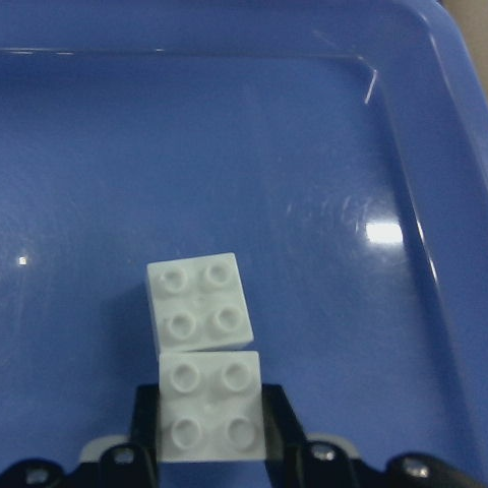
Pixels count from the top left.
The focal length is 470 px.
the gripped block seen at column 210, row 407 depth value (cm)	14
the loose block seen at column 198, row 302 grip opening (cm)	3
